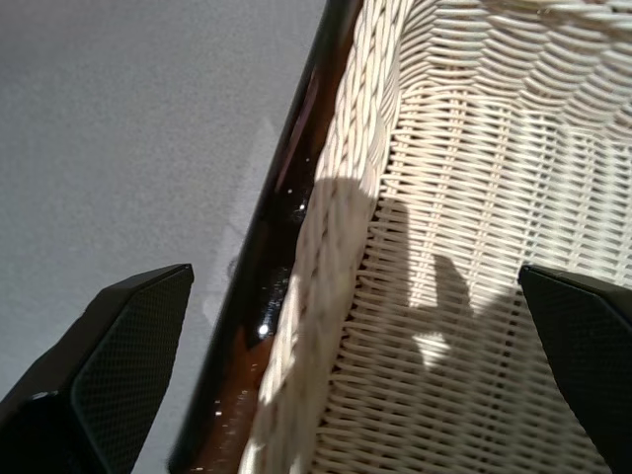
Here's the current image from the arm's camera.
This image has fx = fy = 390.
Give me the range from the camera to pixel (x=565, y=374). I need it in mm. 87 mm
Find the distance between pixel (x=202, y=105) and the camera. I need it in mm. 519 mm
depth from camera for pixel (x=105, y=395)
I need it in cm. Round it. 7 cm
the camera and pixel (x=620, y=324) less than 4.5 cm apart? no
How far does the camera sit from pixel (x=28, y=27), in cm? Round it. 55 cm
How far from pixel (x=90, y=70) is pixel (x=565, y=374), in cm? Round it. 64 cm
